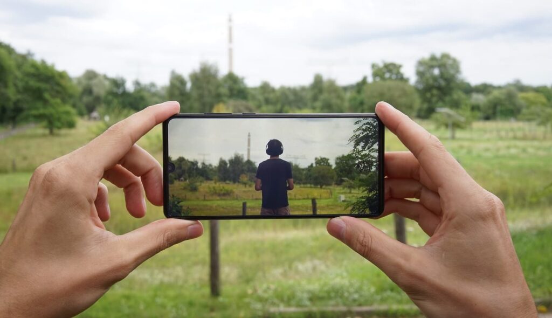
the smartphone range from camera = 16.5 in.
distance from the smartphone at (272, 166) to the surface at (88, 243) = 5.5 in.
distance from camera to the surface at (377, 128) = 16.6 in.
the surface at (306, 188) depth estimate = 16.6 in.
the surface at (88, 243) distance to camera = 14.4 in.
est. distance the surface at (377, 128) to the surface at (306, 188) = 2.7 in.
